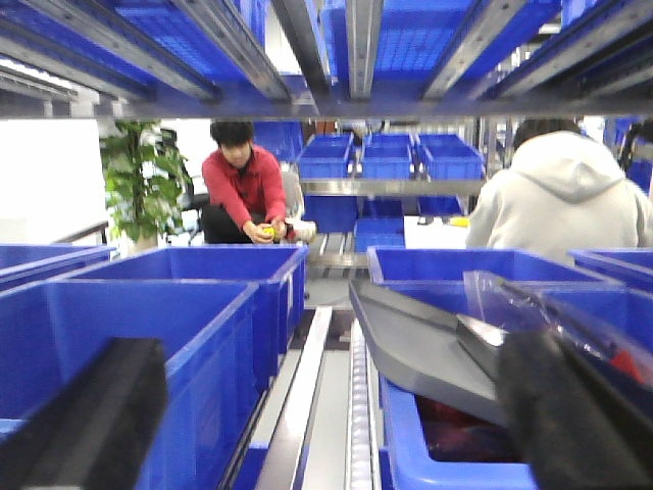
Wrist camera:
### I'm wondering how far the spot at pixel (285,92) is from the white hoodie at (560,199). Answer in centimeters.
94.6 cm

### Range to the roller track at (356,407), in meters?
0.718 m

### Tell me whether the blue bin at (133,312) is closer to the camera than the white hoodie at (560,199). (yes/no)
yes

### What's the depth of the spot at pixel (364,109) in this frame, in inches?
40.9 in

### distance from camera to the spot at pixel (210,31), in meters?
0.634 m

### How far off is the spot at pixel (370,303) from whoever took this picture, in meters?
0.671 m

